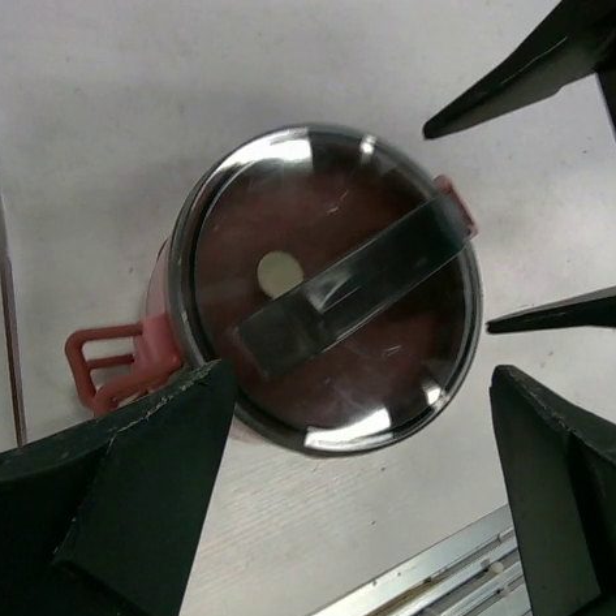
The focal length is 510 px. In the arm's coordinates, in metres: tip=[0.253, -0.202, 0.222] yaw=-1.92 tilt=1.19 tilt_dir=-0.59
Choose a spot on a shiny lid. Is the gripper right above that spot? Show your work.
Shiny lid: pixel (323, 274)
Spot straight below the gripper: (289, 390)
Error right in the image ≈ -0.002 m
Error up in the image ≈ 0.037 m
Image right, in the arm's axes = (cos(yaw), sin(yaw)) = (cos(-1.92), sin(-1.92)) = (-0.342, -0.940)
Image up, in the arm's axes = (-sin(yaw), cos(yaw)) = (0.940, -0.342)
Move = error right × image right + error up × image up = -0.002 × (-0.342, -0.940) + 0.037 × (0.940, -0.342) = (0.035, -0.011) m
Target = tip + move = (0.253, -0.202) + (0.035, -0.011) = (0.288, -0.213) m
Distance to move = √(0.035² + (-0.011)²) = 0.037 m
Lined up (within 0.02 m)? 0.037 ≥ 0.02, so no
